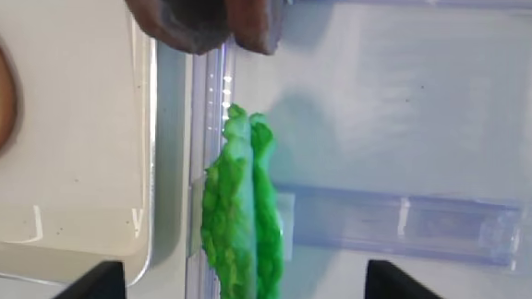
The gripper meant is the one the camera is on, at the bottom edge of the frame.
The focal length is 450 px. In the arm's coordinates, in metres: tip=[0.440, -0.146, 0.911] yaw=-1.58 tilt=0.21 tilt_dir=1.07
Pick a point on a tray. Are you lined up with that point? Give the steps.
Tray: pixel (51, 224)
Spot straight below the gripper: (254, 260)
Offset right in the picture ≈ -0.139 m
Offset up in the picture ≈ -0.034 m (measured parallel to the ground, though from here the point appears above the landing spot)
Picture right, in the arm's axes = (cos(yaw), sin(yaw)) = (cos(-1.58), sin(-1.58)) = (-0.009, -1.000)
Picture up, in the arm's axes = (-sin(yaw), cos(yaw)) = (1.000, -0.009)
Move = offset right × picture right + offset up × picture up = -0.139 × (-0.009, -1.000) + (-0.034) × (1.000, -0.009) = (-0.033, 0.139) m
Goal = tip + move = (0.440, -0.146) + (-0.033, 0.139) = (0.407, -0.007) m
Distance to move = √((-0.033)² + 0.139²) = 0.143 m
Lined up (within 0.02 m)? 0.143 ≥ 0.02, so no
